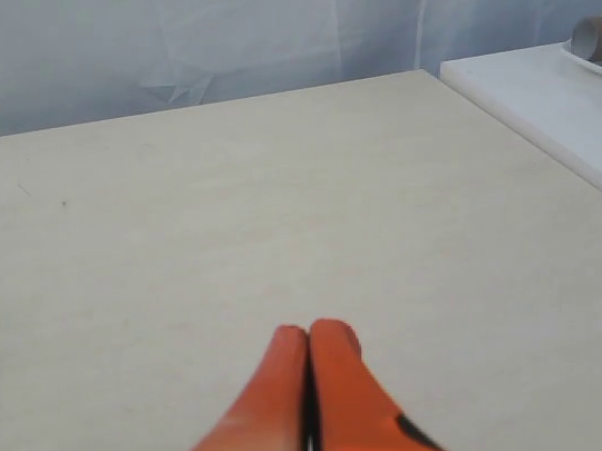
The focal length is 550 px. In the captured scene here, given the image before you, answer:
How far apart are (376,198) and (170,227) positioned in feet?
0.598

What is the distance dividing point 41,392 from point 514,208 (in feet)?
1.251

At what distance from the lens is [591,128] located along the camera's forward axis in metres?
0.556

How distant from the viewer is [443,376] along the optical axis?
1.092ft

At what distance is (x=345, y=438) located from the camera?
7.4 centimetres

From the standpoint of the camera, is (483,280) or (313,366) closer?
(313,366)

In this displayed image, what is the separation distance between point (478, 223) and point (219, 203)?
0.745ft

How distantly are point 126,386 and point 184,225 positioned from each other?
166 mm

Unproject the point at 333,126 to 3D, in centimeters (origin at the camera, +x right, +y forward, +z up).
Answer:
(3.7, 61.6, 11.2)

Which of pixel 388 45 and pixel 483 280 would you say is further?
pixel 388 45

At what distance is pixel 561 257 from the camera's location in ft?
1.368

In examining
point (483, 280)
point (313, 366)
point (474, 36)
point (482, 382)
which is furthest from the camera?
point (474, 36)

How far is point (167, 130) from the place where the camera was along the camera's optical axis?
0.635 metres

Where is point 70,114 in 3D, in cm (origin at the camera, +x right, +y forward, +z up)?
(-29.3, 70.5, 14.2)

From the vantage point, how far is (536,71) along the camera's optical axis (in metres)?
0.683

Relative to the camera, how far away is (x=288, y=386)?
8.9cm

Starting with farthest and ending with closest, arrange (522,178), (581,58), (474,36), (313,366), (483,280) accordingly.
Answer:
(474,36) → (581,58) → (522,178) → (483,280) → (313,366)

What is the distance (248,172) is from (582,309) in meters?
0.317

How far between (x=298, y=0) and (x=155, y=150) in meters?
0.278

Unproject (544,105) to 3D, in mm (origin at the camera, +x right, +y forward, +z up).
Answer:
(269, 606, 133)

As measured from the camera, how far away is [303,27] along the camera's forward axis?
0.719 metres

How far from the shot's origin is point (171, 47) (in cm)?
69.0

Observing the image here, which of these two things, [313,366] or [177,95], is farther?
[177,95]
